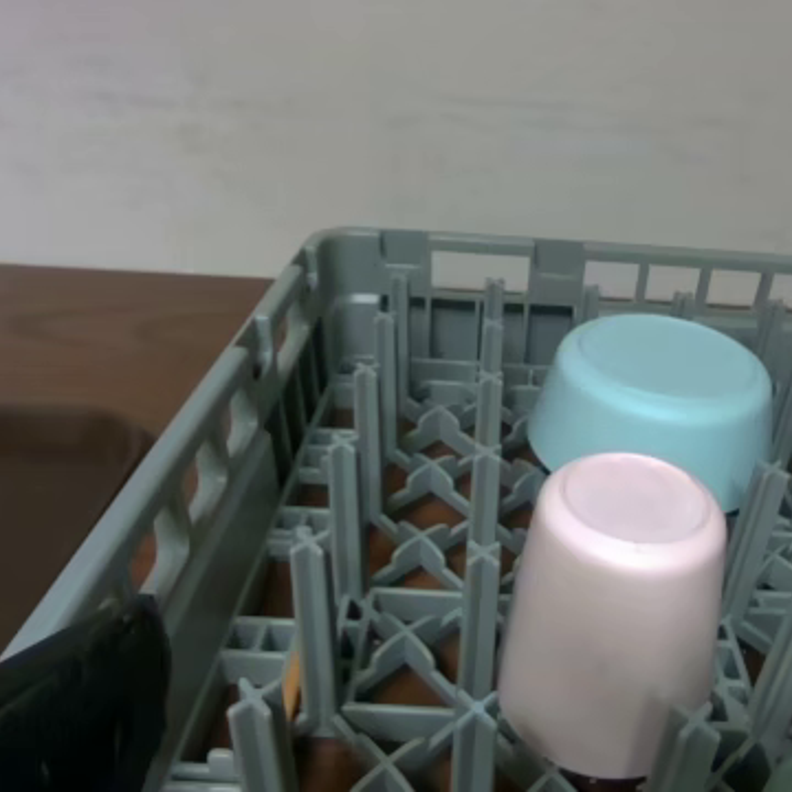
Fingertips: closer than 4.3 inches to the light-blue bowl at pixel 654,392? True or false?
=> false
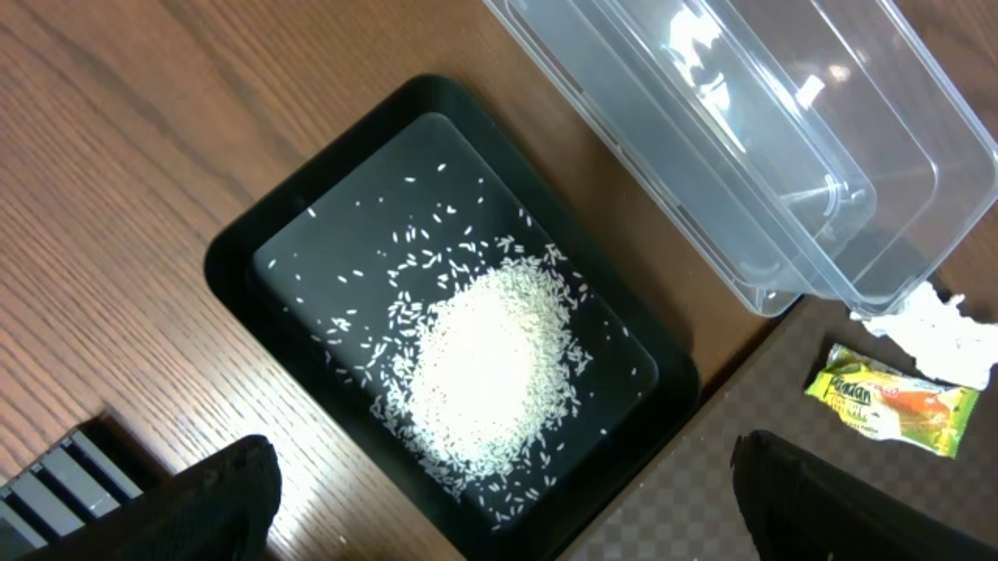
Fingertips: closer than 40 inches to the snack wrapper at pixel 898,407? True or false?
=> true
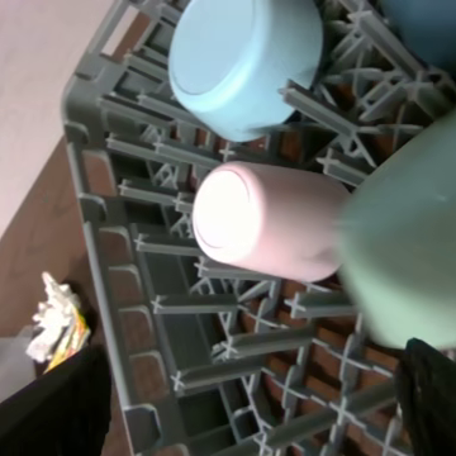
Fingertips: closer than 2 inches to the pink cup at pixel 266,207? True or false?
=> false
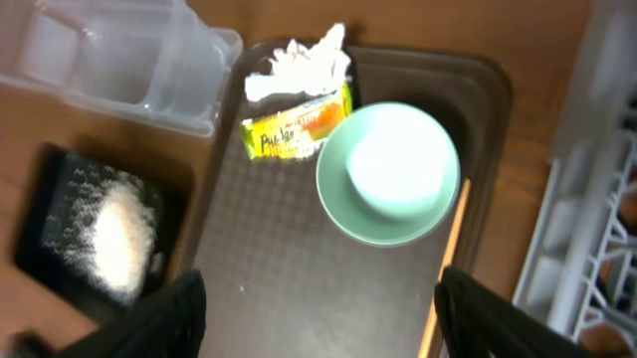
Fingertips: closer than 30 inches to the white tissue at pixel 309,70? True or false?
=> true
